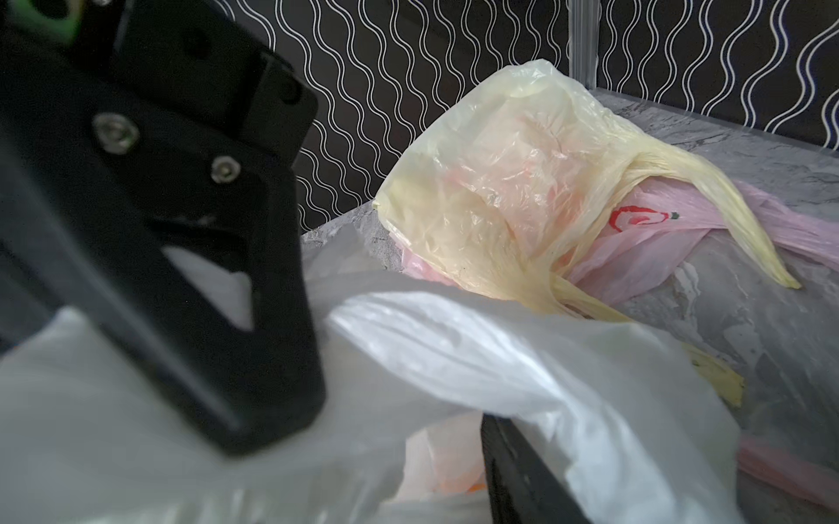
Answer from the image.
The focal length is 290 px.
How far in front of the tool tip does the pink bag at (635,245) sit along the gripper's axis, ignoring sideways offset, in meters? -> 0.226 meters
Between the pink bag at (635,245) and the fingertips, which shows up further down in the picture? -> the fingertips
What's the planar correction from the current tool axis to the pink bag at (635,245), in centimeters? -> right: 24.3 centimeters; down: 4.3 centimeters
